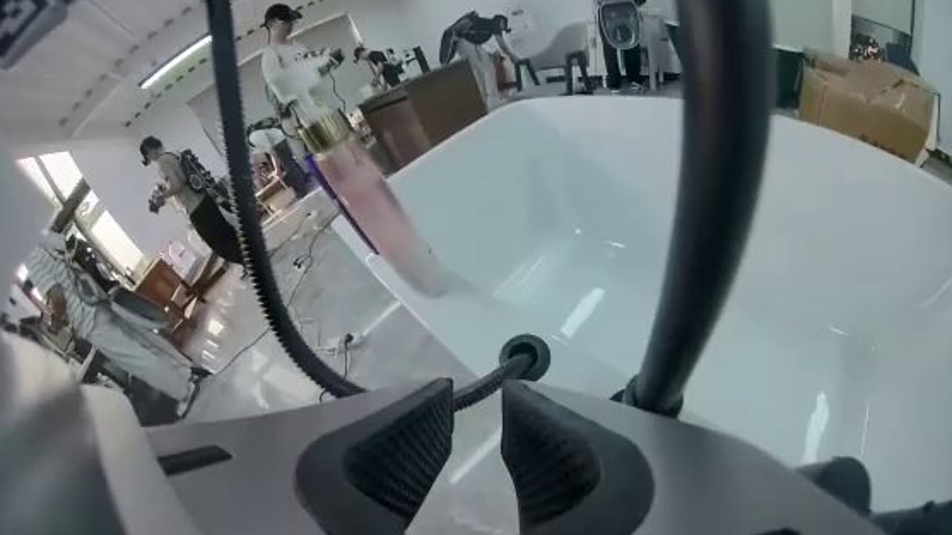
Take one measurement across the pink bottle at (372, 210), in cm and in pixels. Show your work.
Actual size ≈ 4.3 cm
Edge pixels: (356, 222), (393, 197)
Apparent size = √((393 − 356)² + (222 − 197)²) = 45 px
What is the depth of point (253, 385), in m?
1.107
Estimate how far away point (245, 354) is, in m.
1.327
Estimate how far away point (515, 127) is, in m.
0.798
